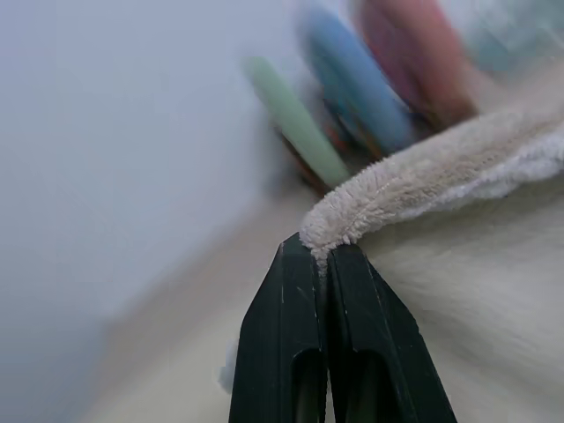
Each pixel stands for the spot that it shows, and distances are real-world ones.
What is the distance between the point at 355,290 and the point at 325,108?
1.277ft

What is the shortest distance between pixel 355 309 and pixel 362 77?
31.1 centimetres

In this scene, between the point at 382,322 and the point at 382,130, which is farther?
the point at 382,130

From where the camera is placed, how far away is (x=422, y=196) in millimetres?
86

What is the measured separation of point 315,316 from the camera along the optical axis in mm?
65

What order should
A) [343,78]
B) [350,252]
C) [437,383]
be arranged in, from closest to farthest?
1. [437,383]
2. [350,252]
3. [343,78]

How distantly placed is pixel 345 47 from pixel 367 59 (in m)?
0.025

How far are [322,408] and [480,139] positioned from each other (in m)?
0.073

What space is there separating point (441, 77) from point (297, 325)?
1.219ft

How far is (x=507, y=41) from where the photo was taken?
424 millimetres

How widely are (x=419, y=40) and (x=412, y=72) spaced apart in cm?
3.8

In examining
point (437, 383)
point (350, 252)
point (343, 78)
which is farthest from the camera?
point (343, 78)

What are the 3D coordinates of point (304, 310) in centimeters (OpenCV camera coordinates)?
(0.4, 1.8, 6.6)

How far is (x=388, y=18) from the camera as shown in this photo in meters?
0.341

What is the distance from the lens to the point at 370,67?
1.079ft

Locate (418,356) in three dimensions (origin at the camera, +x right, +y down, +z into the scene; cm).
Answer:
(2.4, 2.6, 6.1)

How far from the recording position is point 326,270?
82 mm

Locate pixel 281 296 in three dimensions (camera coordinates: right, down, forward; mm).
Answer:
(0, 17, 69)

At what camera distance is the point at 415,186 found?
8.5 cm

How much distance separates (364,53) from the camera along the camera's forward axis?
324 mm

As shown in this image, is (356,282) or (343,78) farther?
(343,78)

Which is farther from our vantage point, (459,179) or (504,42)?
(504,42)

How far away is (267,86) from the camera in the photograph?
0.334 m
